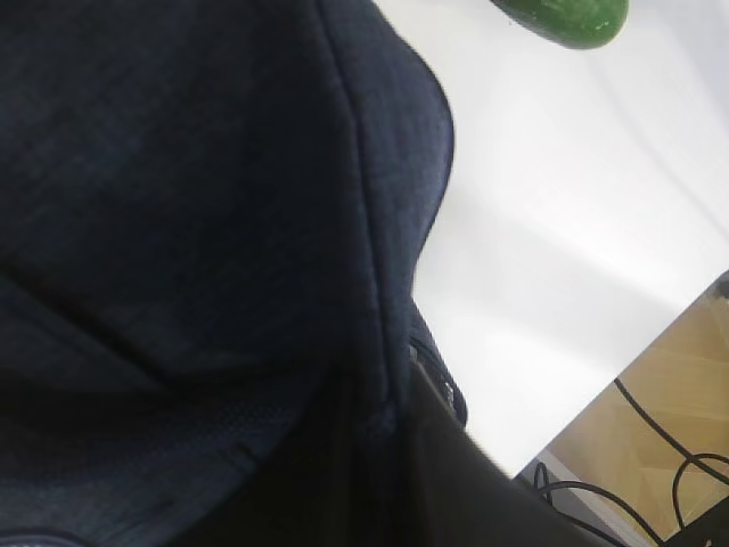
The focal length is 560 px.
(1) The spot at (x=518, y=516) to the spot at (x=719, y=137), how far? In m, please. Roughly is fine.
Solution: 0.43 m
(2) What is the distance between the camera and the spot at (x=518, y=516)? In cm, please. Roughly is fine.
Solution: 7 cm
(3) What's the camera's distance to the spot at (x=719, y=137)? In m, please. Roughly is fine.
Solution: 0.40 m
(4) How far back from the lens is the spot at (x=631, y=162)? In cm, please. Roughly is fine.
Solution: 37 cm
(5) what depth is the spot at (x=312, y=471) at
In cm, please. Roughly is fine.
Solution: 8 cm
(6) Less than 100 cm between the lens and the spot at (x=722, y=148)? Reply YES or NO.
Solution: YES
